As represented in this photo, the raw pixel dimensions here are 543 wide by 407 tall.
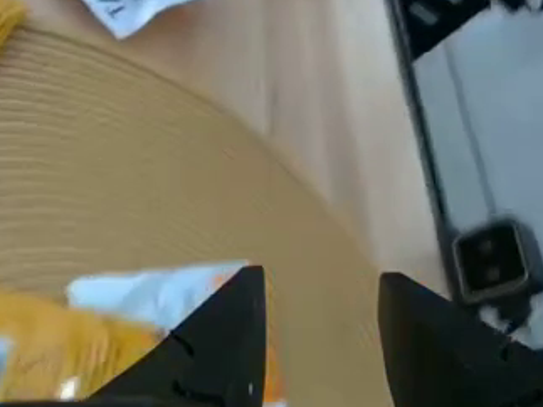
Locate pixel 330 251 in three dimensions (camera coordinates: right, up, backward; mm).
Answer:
(31, -25, -290)

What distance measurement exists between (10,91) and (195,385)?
0.190m

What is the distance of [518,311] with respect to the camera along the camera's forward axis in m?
0.314

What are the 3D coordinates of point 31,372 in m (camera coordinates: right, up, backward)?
(-0.076, -0.053, -0.173)

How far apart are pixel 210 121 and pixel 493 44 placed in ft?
9.883

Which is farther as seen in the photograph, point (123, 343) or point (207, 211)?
point (207, 211)

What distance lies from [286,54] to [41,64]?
0.528 ft

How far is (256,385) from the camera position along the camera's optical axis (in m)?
0.088

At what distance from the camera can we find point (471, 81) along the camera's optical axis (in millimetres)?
2713

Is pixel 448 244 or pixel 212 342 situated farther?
pixel 448 244

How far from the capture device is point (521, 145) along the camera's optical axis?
2624 mm

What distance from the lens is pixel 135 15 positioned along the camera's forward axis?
0.266m

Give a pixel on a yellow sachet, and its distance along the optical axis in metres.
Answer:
[14,354], 0.172 metres

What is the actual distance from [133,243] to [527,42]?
3.240m

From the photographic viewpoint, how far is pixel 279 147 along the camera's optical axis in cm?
30.0

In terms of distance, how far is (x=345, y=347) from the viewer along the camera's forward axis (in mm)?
267

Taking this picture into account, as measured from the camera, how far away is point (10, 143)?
20.5cm

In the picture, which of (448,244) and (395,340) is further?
(448,244)
